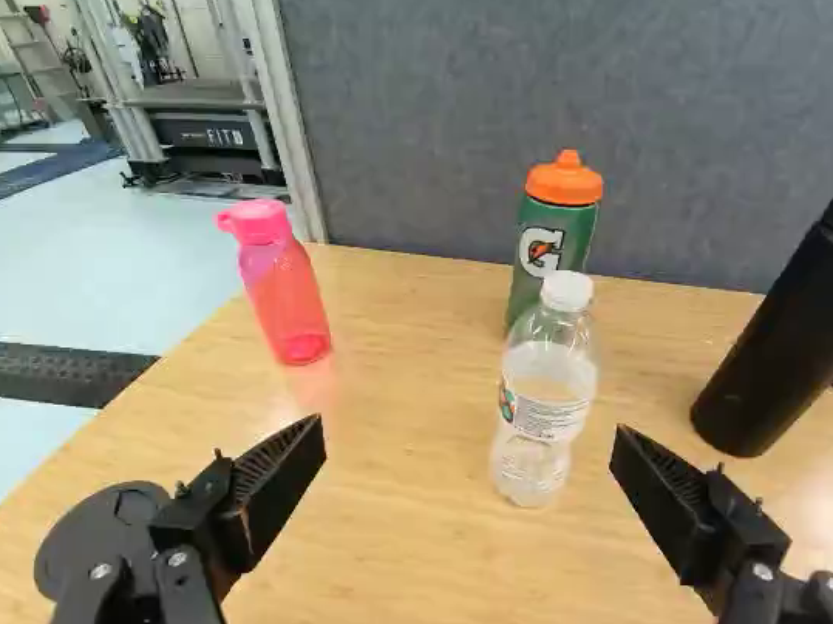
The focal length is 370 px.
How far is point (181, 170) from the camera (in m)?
2.730
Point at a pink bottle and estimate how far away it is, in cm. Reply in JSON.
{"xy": [275, 269], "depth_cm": 35.4}
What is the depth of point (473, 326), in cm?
49.8
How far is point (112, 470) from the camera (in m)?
0.324
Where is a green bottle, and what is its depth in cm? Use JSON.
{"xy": [557, 217], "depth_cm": 33.2}
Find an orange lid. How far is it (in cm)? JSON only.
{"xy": [567, 184], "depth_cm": 32.1}
